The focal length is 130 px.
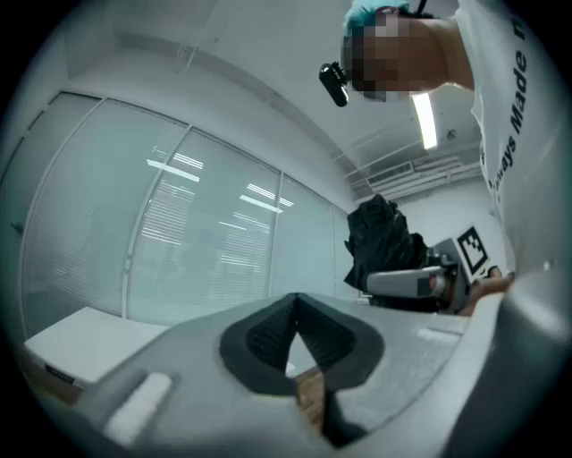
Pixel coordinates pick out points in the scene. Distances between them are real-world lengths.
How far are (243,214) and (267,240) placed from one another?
402 millimetres

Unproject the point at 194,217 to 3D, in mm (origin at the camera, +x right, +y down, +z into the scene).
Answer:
(-850, -94, 1086)

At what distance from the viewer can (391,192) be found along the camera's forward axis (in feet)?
9.329

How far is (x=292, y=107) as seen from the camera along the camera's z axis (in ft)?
6.810

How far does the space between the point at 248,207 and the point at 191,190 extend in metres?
0.603

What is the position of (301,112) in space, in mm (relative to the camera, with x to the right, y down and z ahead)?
(272, -2249, 2134)

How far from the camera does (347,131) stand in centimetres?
229.2

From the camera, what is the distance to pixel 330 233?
237.7 cm

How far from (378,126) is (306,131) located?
4.959ft

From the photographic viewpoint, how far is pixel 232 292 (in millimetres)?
1185

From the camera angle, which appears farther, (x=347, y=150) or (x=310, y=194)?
(x=347, y=150)

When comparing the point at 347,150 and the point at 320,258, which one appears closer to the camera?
the point at 320,258

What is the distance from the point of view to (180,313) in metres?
0.848

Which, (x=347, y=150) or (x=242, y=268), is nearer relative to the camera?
(x=242, y=268)

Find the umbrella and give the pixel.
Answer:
(381, 236)

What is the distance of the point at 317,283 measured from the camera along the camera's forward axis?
194.6cm

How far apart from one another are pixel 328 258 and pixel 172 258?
6.943 ft

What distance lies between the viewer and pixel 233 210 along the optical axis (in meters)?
1.343
